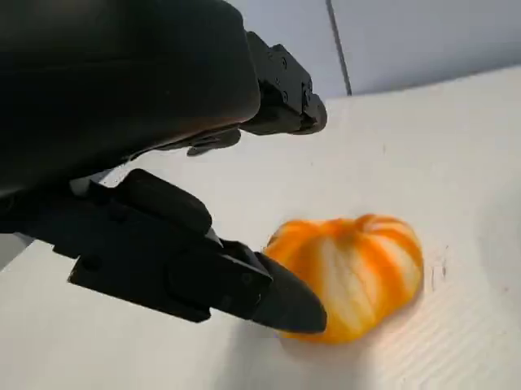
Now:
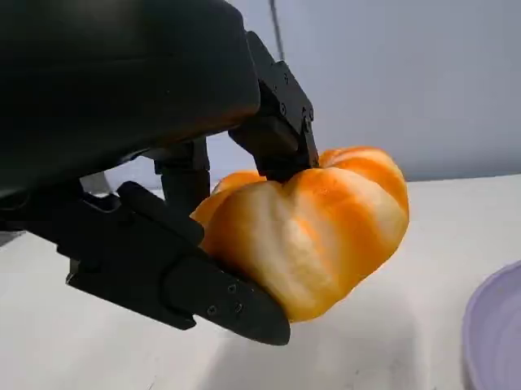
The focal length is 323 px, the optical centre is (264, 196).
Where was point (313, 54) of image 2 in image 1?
out of view
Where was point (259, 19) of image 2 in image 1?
out of view
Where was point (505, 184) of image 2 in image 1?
out of view
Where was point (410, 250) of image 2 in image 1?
[480, 147]
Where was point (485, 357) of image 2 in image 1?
out of view
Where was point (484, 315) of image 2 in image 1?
out of view
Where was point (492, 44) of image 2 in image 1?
out of view
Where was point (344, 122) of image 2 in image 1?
[392, 26]
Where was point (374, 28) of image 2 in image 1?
out of view
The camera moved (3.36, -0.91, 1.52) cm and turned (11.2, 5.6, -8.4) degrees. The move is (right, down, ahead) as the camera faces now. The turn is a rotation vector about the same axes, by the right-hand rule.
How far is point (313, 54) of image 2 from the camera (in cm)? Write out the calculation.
Same point in image 1: out of view, so can't triangulate
Estimated depth: about 38.3 cm
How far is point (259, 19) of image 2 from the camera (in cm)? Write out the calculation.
Same point in image 1: out of view, so can't triangulate
Estimated depth: about 37.9 cm
